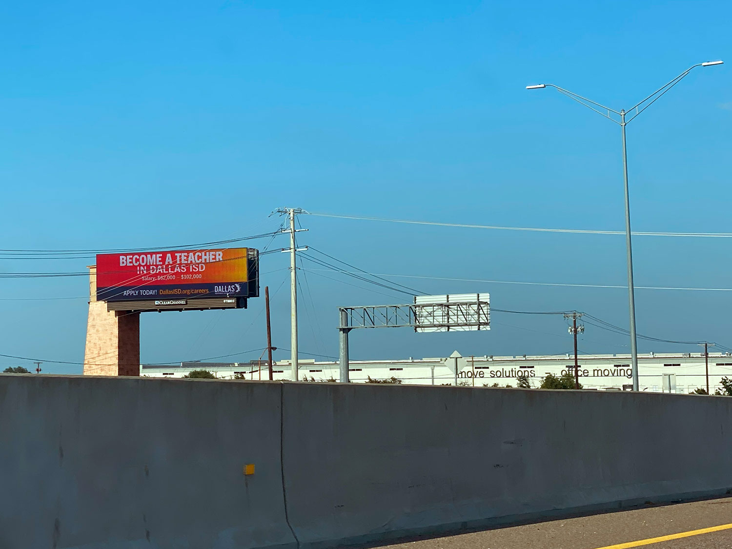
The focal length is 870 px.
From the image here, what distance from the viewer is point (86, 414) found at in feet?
22.7

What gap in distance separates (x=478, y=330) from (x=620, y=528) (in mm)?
57199

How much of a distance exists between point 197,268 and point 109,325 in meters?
9.63

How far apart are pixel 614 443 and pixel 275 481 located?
555 cm

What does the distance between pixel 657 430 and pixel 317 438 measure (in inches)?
238

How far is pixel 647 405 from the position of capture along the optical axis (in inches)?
491

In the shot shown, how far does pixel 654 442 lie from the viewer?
12.4m

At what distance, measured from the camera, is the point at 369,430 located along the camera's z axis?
30.1 feet

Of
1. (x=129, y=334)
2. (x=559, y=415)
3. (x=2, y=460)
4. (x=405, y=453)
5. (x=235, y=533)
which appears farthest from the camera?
(x=129, y=334)

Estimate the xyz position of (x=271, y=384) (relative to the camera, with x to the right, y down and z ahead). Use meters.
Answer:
(-0.91, 1.05, 8.35)

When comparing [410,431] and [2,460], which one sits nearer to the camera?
[2,460]

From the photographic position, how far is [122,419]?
717cm

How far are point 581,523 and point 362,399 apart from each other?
315 centimetres

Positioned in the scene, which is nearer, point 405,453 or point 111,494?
point 111,494

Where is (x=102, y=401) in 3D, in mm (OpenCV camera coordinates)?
(-2129, 1024, 7055)

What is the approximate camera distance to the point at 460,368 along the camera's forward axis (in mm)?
30391

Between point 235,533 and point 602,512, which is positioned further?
point 602,512

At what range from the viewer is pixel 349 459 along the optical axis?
8.91 m

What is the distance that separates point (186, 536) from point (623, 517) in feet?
19.1

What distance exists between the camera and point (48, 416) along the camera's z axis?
21.9ft

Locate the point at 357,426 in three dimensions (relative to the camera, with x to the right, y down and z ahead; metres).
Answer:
(-0.08, 1.58, 9.09)

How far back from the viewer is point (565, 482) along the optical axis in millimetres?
11070

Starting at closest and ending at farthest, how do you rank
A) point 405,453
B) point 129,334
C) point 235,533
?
point 235,533 < point 405,453 < point 129,334
